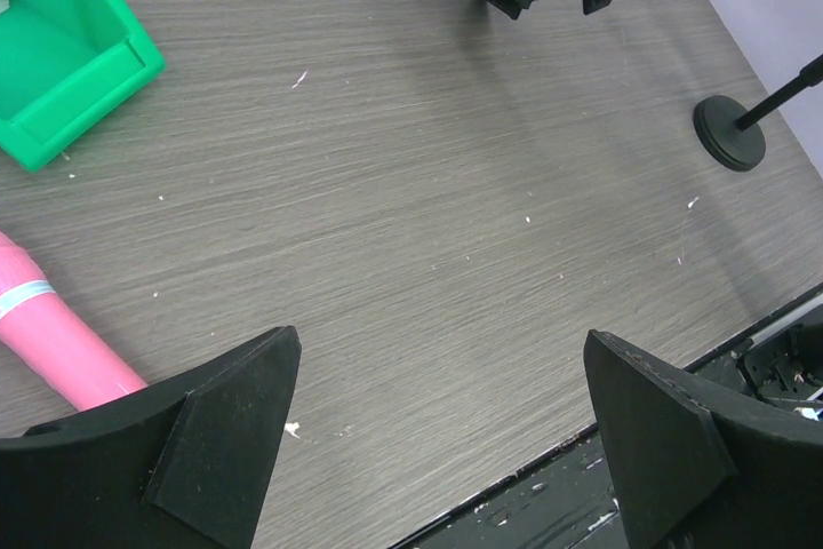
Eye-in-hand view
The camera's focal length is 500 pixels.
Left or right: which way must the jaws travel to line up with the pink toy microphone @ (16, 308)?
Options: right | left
left
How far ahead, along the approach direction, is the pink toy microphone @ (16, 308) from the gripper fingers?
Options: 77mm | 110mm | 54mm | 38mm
77mm
